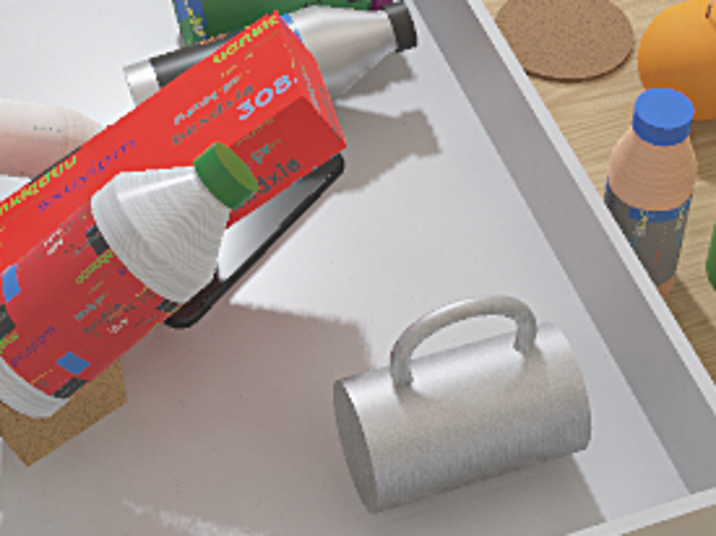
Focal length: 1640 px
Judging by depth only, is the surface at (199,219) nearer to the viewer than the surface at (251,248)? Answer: yes
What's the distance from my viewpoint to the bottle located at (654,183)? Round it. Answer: approximately 84 cm
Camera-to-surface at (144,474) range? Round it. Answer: approximately 83 cm
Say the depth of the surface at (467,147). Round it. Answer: approximately 99 cm
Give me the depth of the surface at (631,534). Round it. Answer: approximately 73 cm
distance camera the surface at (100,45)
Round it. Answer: approximately 105 cm
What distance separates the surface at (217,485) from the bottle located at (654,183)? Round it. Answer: approximately 27 cm
